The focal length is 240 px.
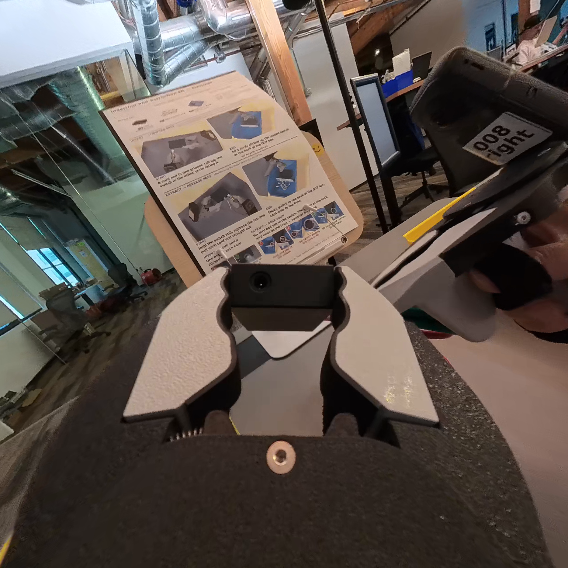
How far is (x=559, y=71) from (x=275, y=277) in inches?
213.85

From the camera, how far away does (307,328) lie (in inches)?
5.96

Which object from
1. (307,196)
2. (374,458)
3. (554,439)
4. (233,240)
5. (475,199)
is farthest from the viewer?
(307,196)

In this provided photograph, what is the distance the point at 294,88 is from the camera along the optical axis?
104.88 inches

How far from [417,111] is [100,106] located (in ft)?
15.908

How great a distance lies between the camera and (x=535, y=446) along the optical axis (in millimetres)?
210

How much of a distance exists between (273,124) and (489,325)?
466 mm

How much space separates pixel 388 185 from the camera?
8.456 feet

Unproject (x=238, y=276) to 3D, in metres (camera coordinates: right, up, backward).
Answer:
(-0.023, 0.004, -0.122)

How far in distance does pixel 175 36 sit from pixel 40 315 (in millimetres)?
4230

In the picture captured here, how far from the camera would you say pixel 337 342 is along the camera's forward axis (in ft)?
0.266

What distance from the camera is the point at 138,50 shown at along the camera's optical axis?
2.549 m

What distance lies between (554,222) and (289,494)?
19.7 centimetres

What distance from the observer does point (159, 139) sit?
1.358 ft

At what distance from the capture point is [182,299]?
99mm

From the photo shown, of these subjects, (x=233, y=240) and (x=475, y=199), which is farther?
(x=233, y=240)

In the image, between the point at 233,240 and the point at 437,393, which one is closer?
the point at 437,393

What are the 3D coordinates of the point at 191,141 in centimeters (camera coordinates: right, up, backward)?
(-15.9, 24.3, -42.0)

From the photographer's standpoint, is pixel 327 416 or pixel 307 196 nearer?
pixel 327 416

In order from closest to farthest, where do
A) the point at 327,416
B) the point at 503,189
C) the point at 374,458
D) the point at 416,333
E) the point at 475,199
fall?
the point at 374,458 → the point at 416,333 → the point at 503,189 → the point at 475,199 → the point at 327,416

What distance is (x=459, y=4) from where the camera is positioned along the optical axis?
482.2 centimetres

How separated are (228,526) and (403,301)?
13.1cm

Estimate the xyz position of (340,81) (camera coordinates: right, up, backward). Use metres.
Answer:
(0.393, 1.412, -1.720)
